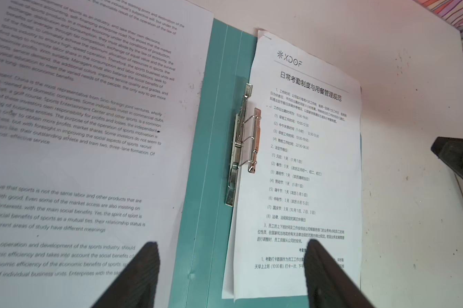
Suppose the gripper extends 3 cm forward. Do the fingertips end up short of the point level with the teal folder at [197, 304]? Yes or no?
Yes.

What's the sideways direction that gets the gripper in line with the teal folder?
Left.

